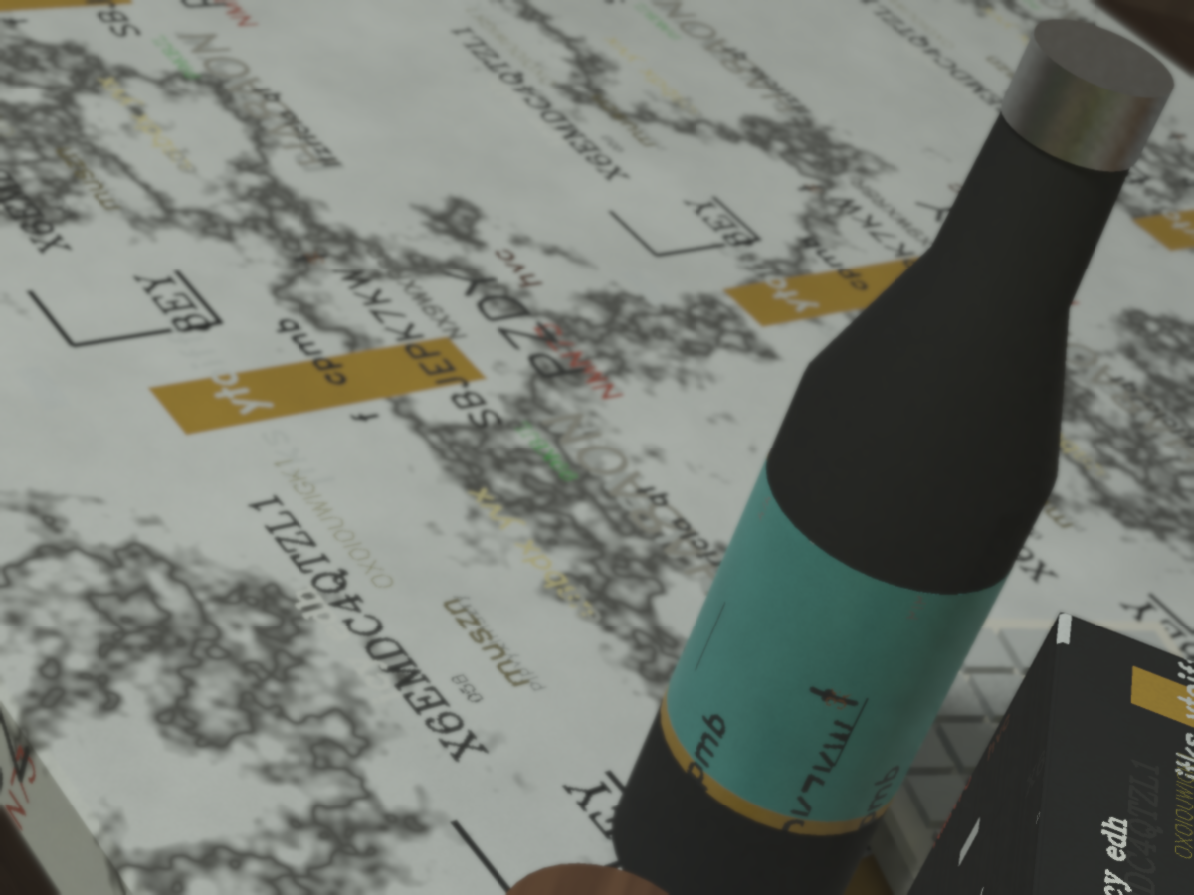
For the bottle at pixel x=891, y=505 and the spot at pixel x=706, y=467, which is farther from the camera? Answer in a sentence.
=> Between the bottle at pixel x=891, y=505 and the spot at pixel x=706, y=467, the one lying at greater depth is the spot at pixel x=706, y=467.
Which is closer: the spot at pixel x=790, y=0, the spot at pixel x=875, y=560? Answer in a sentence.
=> Comparing how far the spot at pixel x=790, y=0 and the spot at pixel x=875, y=560 are from the camera, the nearer is the spot at pixel x=875, y=560.
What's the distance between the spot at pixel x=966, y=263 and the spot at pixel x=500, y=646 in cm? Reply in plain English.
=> Straight-line distance, the spot at pixel x=966, y=263 to the spot at pixel x=500, y=646: 20.3 centimetres.
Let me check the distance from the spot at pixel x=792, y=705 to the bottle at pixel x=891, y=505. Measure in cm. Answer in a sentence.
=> A string stretched from the spot at pixel x=792, y=705 to the bottle at pixel x=891, y=505 would measure 5.9 centimetres.
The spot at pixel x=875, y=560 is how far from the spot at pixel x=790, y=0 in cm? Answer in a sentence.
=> The spot at pixel x=875, y=560 lies at a distance from the spot at pixel x=790, y=0 of about 56.9 centimetres.
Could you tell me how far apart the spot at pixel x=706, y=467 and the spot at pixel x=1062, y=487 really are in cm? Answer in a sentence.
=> The segment joining the spot at pixel x=706, y=467 and the spot at pixel x=1062, y=487 has a length of 13.0 centimetres.
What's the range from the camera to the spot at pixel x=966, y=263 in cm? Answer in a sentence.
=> From where the picture was taken, the spot at pixel x=966, y=263 is about 50.6 centimetres away.
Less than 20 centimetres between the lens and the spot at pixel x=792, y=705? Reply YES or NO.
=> NO.
